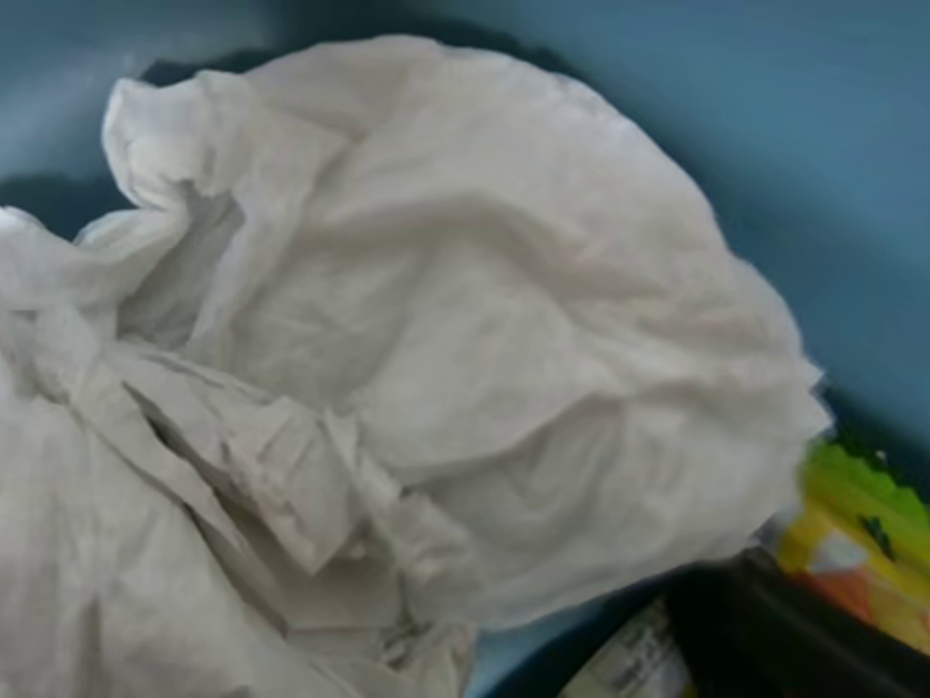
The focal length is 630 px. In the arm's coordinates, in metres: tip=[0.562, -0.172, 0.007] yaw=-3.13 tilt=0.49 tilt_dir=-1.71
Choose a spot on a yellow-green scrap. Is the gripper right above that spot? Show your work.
Yellow-green scrap: pixel (898, 553)
Going straight down, the gripper lands at: (370, 572)
Error right in the image ≈ 0.087 m
Error up in the image ≈ 0.001 m
Image right, in the arm's axes = (cos(yaw), sin(yaw)) = (cos(-3.13), sin(-3.13)) = (-1.000, -0.012)
Image up, in the arm's axes = (-sin(yaw), cos(yaw)) = (0.012, -1.000)
Move = error right * image right + error up * image up = 0.087 * (-1.000, -0.012) + 0.001 * (0.012, -1.000) = (-0.087, -0.002) m
New position = tip + move = (0.562, -0.172) + (-0.087, -0.002) = (0.475, -0.174) m
Distance to move = sqrt((-0.087)^2 + (-0.002)^2) = 0.087 m
Lined up (within 0.02 m)? 0.087 >= 0.02, so no
